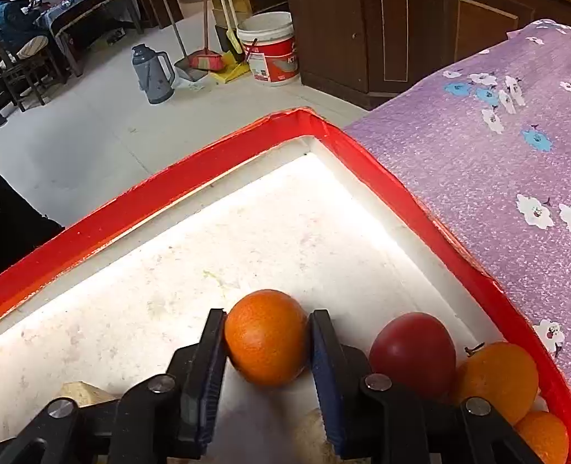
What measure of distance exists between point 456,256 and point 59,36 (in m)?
3.52

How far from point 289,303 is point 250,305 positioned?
13 millimetres

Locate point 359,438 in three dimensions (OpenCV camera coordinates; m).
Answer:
(0.017, 0.046, 0.065)

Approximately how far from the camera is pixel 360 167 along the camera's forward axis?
14.9 centimetres

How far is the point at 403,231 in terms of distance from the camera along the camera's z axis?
140mm

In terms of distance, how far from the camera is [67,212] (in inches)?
55.18

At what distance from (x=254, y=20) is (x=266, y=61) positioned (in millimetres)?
279

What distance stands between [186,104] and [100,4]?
203.8 cm

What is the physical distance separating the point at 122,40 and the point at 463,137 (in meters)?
3.82

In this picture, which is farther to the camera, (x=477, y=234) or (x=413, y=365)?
(x=477, y=234)

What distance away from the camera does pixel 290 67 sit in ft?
5.29

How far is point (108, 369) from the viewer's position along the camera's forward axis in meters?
0.13

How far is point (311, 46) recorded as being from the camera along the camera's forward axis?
140.9 cm

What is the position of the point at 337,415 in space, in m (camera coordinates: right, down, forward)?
(0.013, 0.043, 0.071)

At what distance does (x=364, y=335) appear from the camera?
12.8 centimetres

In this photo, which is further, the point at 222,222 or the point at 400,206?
the point at 222,222

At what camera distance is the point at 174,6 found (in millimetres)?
2709

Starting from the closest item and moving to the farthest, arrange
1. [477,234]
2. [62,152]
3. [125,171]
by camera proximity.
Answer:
1. [477,234]
2. [125,171]
3. [62,152]

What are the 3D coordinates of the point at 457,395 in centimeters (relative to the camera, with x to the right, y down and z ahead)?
(5.7, 5.3, 9.2)

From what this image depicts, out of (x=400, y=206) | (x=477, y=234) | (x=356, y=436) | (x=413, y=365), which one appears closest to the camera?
(x=356, y=436)

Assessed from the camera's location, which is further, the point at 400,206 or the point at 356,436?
the point at 400,206

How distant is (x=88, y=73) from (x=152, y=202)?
3259 mm

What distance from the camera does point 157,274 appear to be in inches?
6.08
